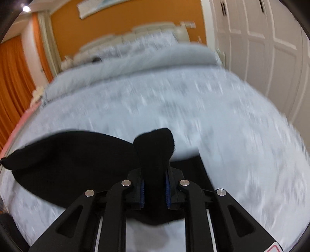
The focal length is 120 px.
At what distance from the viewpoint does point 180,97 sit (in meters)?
0.41

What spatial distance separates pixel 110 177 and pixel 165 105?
0.27 m

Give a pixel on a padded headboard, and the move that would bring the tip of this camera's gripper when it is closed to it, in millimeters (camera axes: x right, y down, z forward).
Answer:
(147, 28), offset (-111, -1486, 1135)

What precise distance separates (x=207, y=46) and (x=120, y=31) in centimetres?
152.5

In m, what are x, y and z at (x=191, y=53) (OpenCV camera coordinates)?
(0.233, -0.505, 0.646)

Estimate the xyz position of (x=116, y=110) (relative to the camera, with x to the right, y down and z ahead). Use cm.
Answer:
(-14.2, -7.4, 41.9)

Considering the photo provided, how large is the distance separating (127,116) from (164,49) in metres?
0.63

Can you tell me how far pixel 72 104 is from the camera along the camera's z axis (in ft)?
1.96

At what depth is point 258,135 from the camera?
0.23m

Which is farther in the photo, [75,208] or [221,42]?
[221,42]

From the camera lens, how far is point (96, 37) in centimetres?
140.3

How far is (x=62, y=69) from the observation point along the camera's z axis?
5.196 ft

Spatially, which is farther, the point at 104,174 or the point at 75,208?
the point at 104,174

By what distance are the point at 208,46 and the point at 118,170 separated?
7.448 feet

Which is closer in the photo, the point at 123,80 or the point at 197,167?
the point at 197,167

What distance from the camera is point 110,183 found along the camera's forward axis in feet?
0.63

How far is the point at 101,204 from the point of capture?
64 mm

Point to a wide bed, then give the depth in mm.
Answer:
(193, 120), 311 mm

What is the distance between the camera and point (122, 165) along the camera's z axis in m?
0.22
